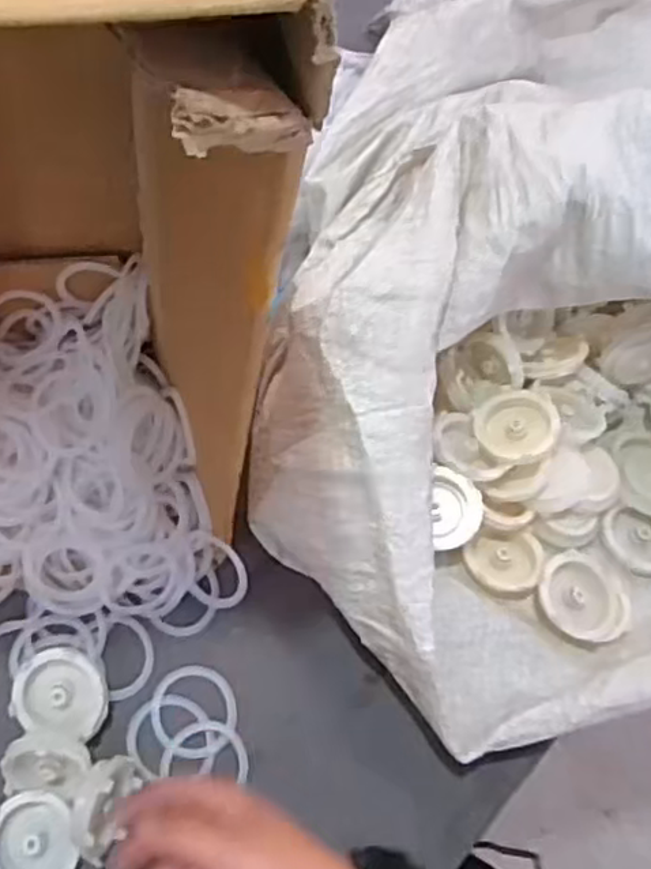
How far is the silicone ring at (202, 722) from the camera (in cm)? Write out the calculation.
Edges: (202, 665), (202, 769)
True size ≈ 7.0 cm
Size in pixels = 769 - 665 = 104 px
Focal length ≈ 840 px
Distance = focal length · true size / size in pixels = 840 · 7.0 / 104 = 56.5 cm
